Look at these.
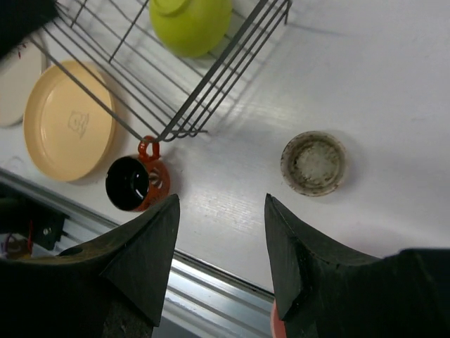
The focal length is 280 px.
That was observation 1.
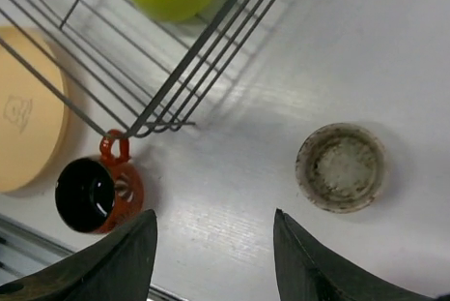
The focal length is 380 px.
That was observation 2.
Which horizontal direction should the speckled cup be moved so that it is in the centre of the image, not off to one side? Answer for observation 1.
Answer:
left
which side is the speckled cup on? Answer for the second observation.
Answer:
right
